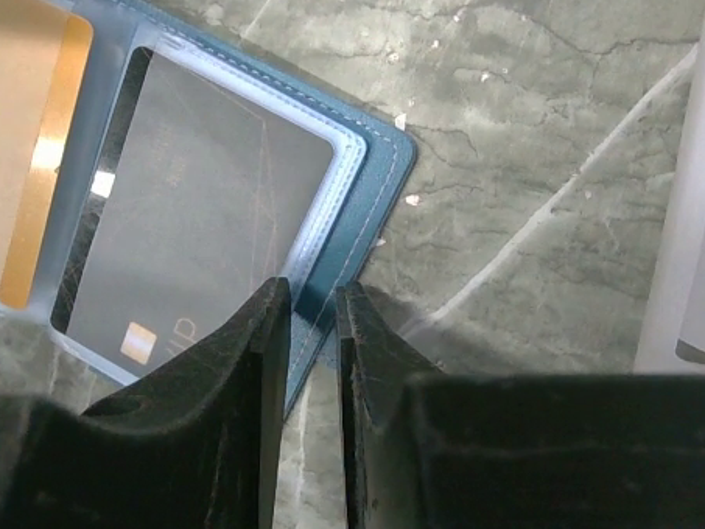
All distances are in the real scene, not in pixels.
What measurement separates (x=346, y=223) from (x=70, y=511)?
0.365 feet

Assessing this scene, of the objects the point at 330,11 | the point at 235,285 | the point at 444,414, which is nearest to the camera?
the point at 444,414

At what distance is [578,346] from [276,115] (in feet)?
0.286

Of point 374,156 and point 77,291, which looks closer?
point 374,156

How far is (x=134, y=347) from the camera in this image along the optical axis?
16.9cm

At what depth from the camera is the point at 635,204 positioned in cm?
12.9

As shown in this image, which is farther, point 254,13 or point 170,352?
point 170,352

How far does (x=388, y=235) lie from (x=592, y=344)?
5.3cm

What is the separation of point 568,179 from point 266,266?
7.3cm

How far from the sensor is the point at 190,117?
0.144m

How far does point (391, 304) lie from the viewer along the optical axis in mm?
152

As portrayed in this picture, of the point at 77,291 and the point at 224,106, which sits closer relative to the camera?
the point at 224,106

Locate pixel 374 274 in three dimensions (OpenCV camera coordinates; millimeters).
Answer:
(5, 2, 151)

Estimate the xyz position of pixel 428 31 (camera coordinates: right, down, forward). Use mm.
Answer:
(16, -50, 129)

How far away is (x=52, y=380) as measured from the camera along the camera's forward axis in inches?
7.70

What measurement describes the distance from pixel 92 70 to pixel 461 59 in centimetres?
8.9

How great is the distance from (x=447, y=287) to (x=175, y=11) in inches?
3.69

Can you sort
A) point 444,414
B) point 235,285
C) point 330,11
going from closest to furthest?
point 444,414, point 330,11, point 235,285

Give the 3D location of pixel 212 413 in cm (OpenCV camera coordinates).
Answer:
(-1.6, 1.7, 7.1)

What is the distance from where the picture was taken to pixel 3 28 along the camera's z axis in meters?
0.144

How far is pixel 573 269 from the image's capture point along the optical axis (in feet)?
0.450

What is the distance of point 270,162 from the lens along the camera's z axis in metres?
0.143

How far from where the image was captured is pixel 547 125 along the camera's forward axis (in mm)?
129
